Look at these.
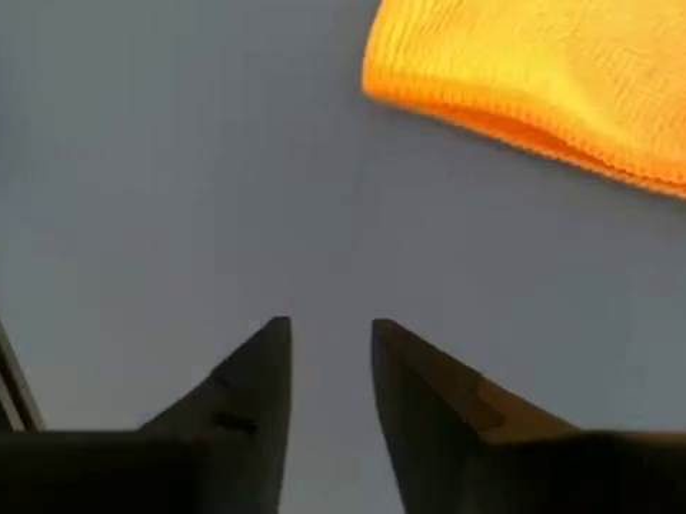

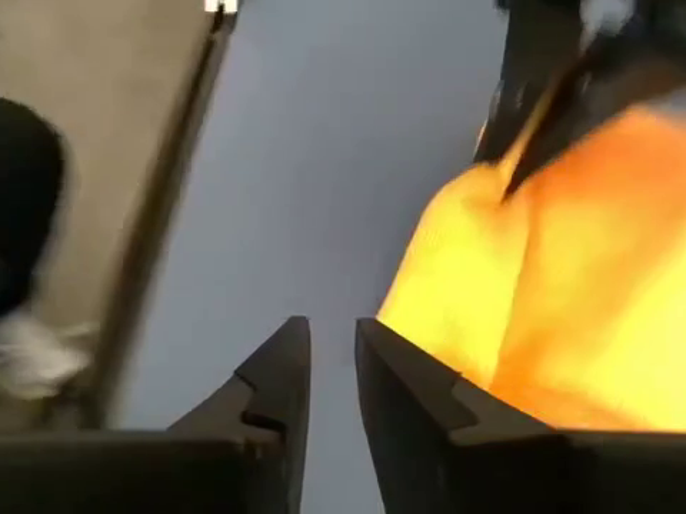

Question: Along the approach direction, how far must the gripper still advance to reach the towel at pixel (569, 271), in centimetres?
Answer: Estimated 8.1 cm.

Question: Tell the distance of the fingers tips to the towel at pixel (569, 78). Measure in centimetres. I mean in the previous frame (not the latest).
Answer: It's 9.6 cm.

